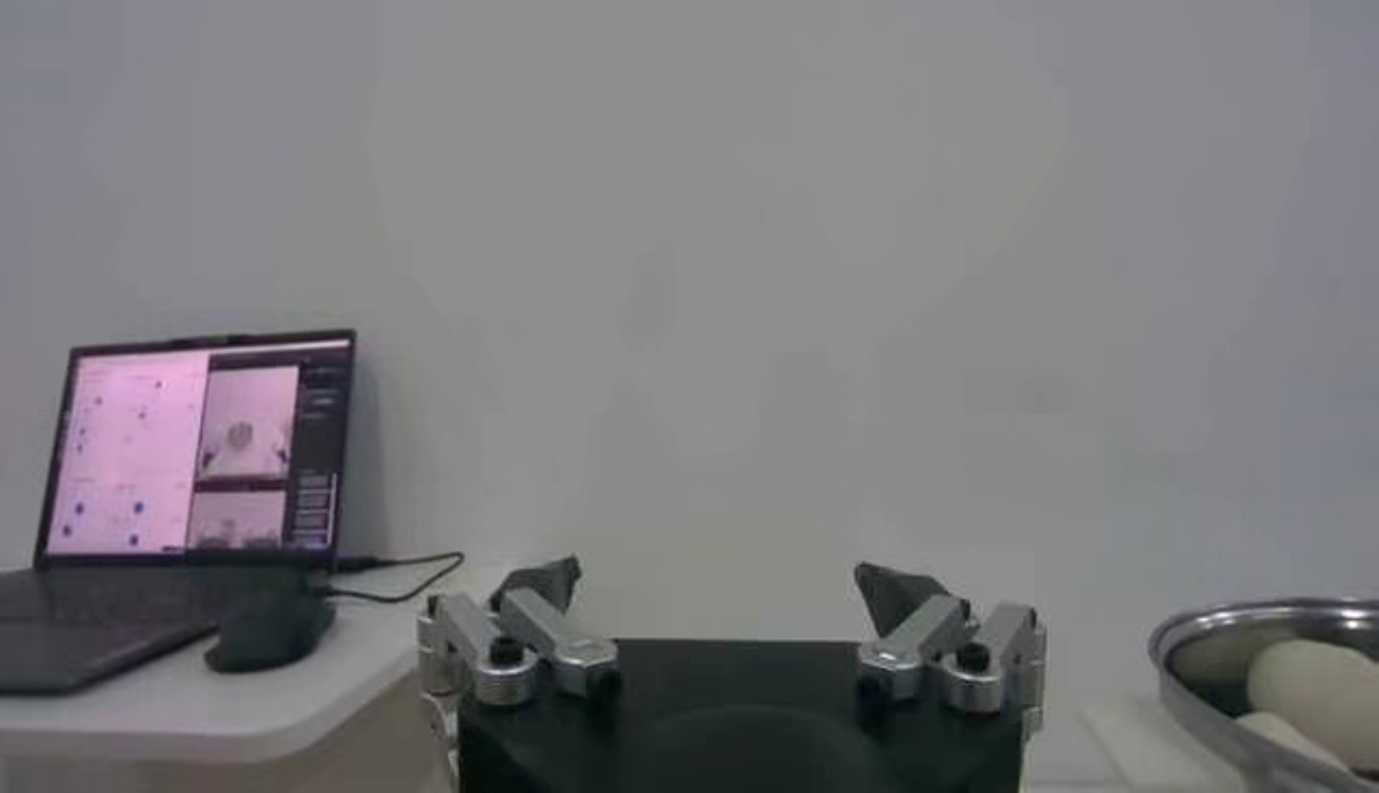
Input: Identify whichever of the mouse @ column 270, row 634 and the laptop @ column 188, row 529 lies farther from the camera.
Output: the laptop
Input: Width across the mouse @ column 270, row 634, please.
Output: 4.6 cm
